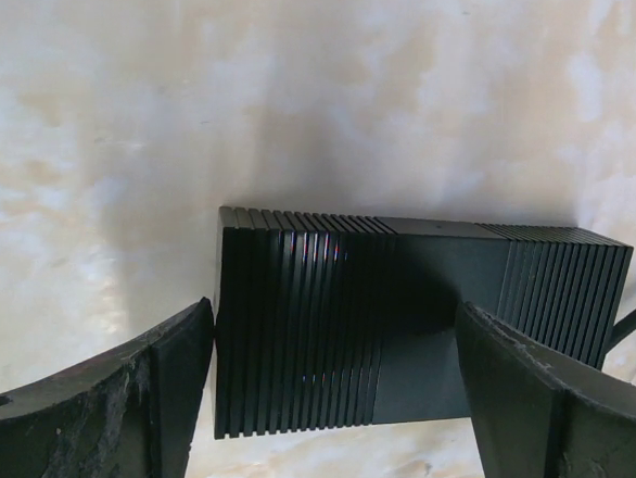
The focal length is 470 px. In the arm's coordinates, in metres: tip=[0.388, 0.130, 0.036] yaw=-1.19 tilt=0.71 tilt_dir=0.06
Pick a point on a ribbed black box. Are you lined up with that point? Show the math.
Ribbed black box: at (407, 277)
Spot straight below the gripper: (334, 312)
Error right in the picture ≈ 0.020 m
Error up in the picture ≈ 0.013 m
Picture right, in the arm's axes = (cos(yaw), sin(yaw)) = (cos(-1.19), sin(-1.19)) = (0.372, -0.928)
Picture up, in the arm's axes = (-sin(yaw), cos(yaw)) = (0.928, 0.372)
Move = error right · picture right + error up · picture up = 0.020 · (0.372, -0.928) + 0.013 · (0.928, 0.372) = (0.020, -0.014) m
New position = tip + move = (0.388, 0.130) + (0.020, -0.014) = (0.408, 0.116) m
Distance to move = √(0.020² + (-0.014)²) = 0.024 m
Lined up (within 0.02 m)? 0.024 ≥ 0.02, so no
